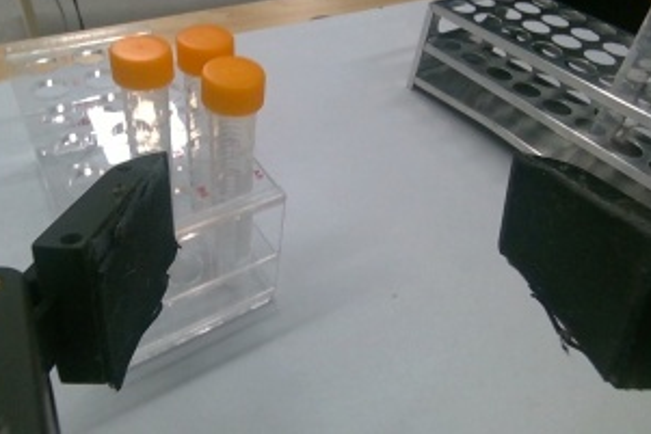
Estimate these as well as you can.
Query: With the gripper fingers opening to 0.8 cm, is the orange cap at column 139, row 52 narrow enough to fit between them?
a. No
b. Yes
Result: a
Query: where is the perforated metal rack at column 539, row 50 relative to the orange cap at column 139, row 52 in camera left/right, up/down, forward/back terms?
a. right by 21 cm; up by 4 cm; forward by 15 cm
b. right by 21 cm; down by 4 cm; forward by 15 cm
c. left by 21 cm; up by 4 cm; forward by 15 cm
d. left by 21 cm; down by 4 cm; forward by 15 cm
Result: a
